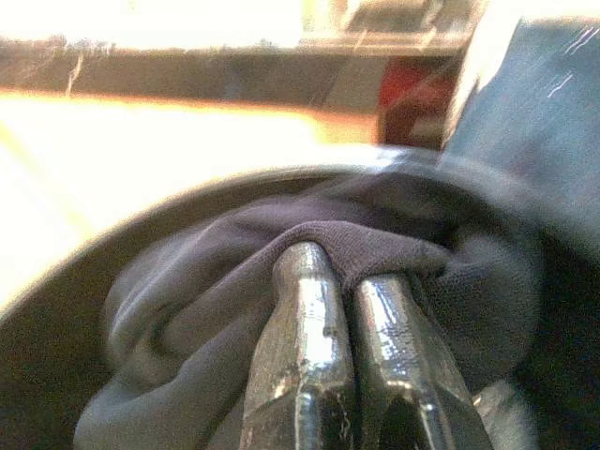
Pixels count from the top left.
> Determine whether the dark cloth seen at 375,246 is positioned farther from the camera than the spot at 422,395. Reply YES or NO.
YES
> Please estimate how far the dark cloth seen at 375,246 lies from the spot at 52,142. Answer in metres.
0.993 m
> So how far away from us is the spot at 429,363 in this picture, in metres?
0.059 m
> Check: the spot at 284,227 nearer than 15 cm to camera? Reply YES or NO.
YES
